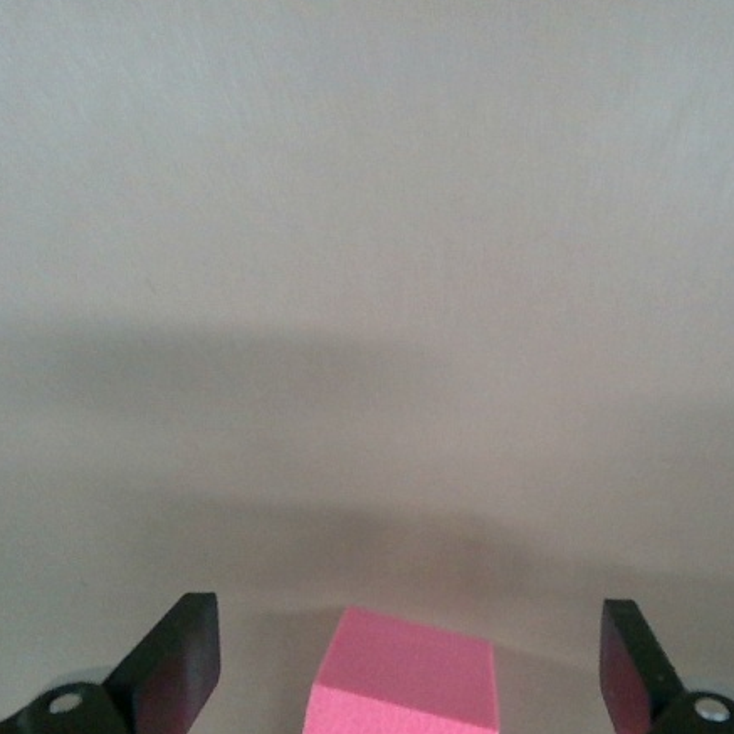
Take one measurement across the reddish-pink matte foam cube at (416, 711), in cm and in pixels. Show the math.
Actual span ≈ 5.8 cm
Endpoints: (313, 691), (498, 728)
Apparent span = √((498 − 313)² + (728 − 691)²) = 189 px
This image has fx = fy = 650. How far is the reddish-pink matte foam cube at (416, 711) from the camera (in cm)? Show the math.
Distance from the camera = focal length × actual span / apparent span = 650 × 5.8 / 189 = 19.9 cm
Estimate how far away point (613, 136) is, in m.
0.213
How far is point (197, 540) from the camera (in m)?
0.255
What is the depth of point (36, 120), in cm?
22.4
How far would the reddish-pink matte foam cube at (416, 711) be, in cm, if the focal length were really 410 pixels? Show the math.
Distance from the camera = focal length × actual span / apparent span = 410 × 5.8 / 189 = 12.6 cm
